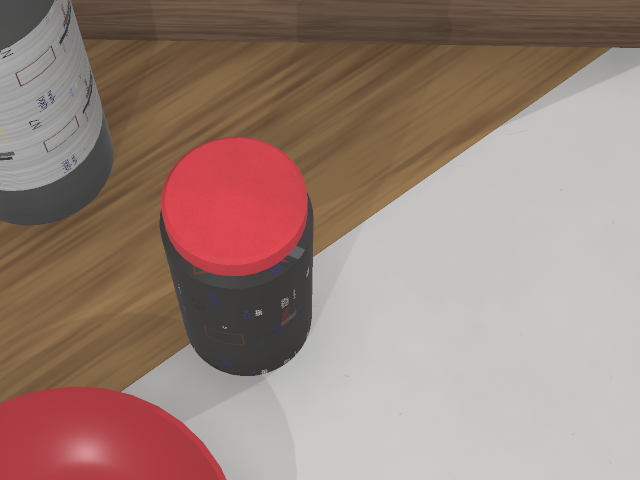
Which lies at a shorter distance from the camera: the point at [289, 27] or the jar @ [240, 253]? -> the jar @ [240, 253]
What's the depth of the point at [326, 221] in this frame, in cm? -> approx. 61.1 cm
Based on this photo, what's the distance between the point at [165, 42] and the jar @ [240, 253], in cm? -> approx. 26.0 cm
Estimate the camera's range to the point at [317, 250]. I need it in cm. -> approx. 60.3 cm
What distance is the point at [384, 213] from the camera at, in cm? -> approx. 61.5 cm
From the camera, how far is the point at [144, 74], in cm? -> approx. 65.5 cm
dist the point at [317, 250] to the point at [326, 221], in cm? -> approx. 1.9 cm
